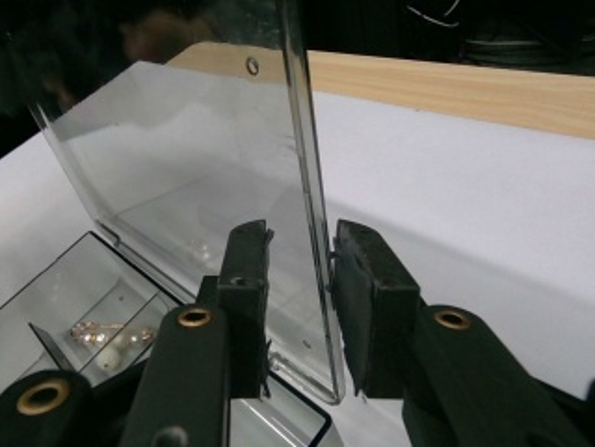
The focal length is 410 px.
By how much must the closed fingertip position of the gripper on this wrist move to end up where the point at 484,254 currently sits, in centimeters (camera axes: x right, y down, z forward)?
(9.5, 0.9, 10.0)

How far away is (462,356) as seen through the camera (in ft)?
0.21

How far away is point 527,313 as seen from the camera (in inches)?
7.36

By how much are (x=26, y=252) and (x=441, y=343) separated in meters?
0.35

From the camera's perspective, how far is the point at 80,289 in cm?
23.9

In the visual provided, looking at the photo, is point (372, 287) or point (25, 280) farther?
point (25, 280)

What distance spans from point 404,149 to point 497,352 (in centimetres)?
23.0

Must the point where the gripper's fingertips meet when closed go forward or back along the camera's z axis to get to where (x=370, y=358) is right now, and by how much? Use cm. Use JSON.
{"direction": "back", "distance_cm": 3.4}

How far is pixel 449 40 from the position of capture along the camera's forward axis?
4.920 feet

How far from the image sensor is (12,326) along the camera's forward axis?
212 millimetres

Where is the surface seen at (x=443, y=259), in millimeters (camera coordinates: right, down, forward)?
(74, 19, 216)

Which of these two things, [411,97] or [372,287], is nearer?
[372,287]

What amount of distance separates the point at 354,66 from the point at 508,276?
0.29 metres

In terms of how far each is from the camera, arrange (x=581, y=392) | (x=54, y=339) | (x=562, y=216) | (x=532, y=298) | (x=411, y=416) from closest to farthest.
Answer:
(x=411, y=416) < (x=581, y=392) < (x=532, y=298) < (x=562, y=216) < (x=54, y=339)

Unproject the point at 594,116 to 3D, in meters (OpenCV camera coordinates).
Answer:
(0.196, -0.071, 0.287)

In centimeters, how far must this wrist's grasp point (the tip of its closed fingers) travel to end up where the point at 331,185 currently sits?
16.7

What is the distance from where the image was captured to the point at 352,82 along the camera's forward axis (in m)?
0.40

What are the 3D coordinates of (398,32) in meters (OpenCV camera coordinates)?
(0.308, -0.586, 1.270)

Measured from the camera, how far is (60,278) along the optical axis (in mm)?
226

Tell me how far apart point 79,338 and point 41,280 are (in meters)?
0.04

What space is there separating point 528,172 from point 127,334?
243mm

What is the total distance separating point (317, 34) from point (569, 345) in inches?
55.72

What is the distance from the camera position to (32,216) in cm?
34.5

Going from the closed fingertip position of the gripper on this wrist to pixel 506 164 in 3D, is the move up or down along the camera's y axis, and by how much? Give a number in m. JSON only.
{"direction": "up", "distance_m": 0.041}

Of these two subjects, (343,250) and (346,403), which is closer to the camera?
(343,250)

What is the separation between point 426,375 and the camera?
0.07 metres

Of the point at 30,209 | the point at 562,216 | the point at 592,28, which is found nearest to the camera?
the point at 562,216
